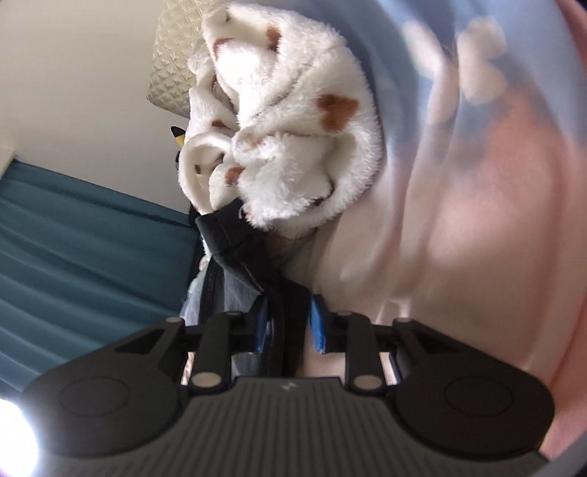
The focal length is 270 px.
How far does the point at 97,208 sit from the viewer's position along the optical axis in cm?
154.6

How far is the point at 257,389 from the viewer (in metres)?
0.055

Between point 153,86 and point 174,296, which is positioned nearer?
point 153,86

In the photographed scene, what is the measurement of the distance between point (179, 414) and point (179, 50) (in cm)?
106.8

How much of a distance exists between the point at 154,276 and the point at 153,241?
241 mm

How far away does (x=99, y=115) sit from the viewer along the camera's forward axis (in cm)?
108.4

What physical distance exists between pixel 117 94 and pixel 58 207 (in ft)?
3.250

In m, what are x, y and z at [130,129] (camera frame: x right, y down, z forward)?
(-0.823, -0.576, 1.191)

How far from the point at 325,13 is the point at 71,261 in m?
1.842

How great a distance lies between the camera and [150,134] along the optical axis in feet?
4.016

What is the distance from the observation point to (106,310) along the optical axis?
4.365 feet

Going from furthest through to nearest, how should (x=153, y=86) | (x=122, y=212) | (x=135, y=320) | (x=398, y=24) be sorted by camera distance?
(x=122, y=212) > (x=135, y=320) > (x=153, y=86) > (x=398, y=24)

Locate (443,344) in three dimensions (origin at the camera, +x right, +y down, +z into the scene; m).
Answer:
(0.050, 0.034, 0.073)

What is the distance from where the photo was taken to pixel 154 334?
7.8cm

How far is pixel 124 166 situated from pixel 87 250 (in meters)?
0.588

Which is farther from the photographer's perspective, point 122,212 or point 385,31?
point 122,212

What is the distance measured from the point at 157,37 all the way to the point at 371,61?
99.1 centimetres

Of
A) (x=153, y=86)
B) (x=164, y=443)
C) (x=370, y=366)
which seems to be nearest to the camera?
(x=164, y=443)

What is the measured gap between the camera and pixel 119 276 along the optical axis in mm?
1456

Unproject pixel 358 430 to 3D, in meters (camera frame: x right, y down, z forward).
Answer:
(0.014, 0.037, 0.042)

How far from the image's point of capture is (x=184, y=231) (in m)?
1.793

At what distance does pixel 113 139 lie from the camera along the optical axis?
124.6 centimetres

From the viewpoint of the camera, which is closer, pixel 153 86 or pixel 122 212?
pixel 153 86
